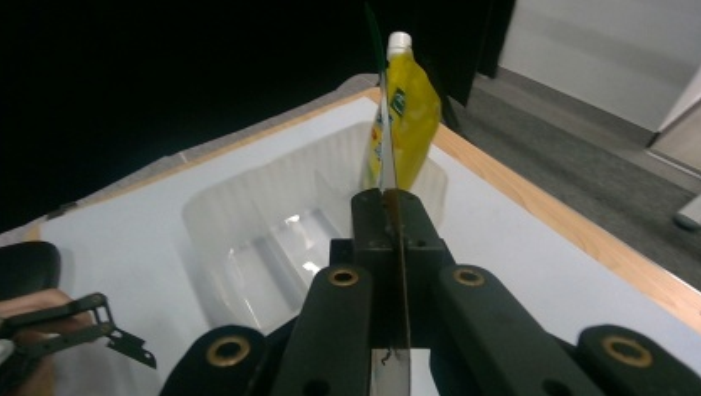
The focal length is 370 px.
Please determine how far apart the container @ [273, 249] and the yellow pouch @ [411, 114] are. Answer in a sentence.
As the crow flies, the container @ [273, 249] to the yellow pouch @ [411, 114] is 224 mm.

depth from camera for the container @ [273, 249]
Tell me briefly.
The container @ [273, 249] appears at a camera distance of 413 mm.

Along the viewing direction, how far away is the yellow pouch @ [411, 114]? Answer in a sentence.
The image puts the yellow pouch @ [411, 114] at a depth of 284 mm.

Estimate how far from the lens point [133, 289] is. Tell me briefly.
Point [133, 289] appears at a camera distance of 388 mm.

